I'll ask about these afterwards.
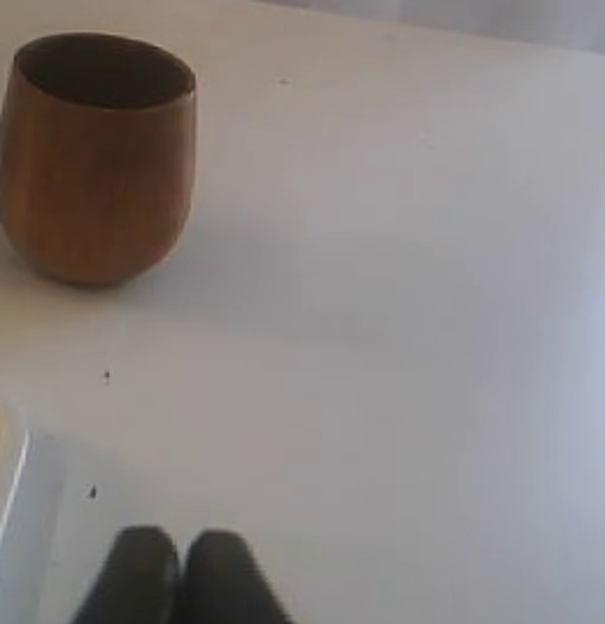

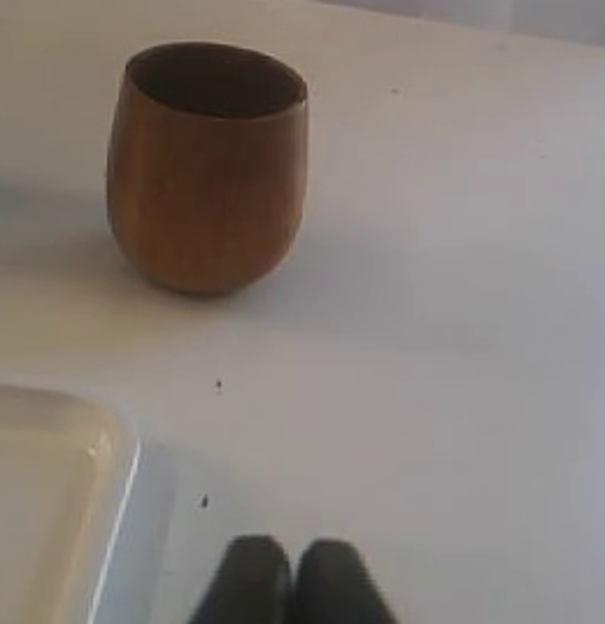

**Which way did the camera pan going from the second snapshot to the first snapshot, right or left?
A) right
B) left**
A)

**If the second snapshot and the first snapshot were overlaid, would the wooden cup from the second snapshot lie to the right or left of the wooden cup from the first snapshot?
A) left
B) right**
B)

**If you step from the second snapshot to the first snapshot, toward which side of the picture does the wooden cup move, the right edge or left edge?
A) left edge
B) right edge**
A)

